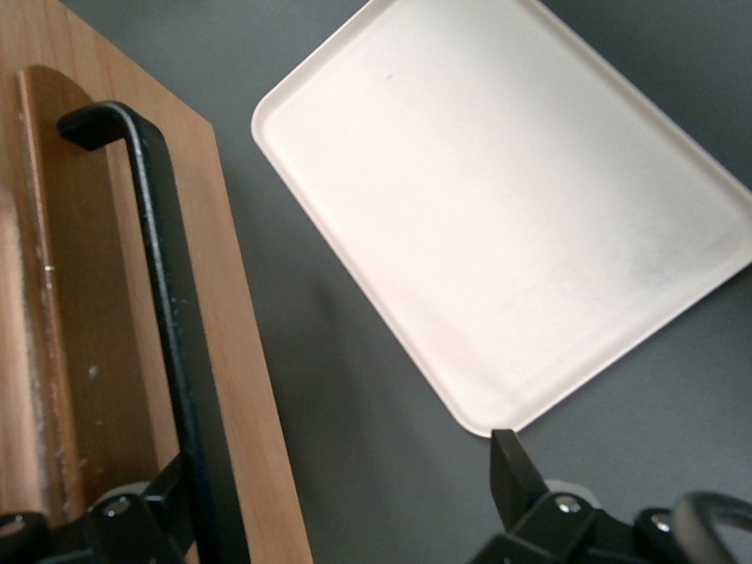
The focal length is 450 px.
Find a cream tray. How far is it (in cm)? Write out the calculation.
Location: (505, 212)
Edge pixels: (356, 280), (629, 82)
Apparent size = √((629 − 356)² + (280 − 82)²) = 337 px
Physical size ≈ 28.1 cm
Distance from the camera = focal length × physical size ÷ apparent size = 450 × 28.1 ÷ 337 = 37.5 cm
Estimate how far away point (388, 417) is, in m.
0.388
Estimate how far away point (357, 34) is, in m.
0.438
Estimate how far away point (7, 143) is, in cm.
14.7
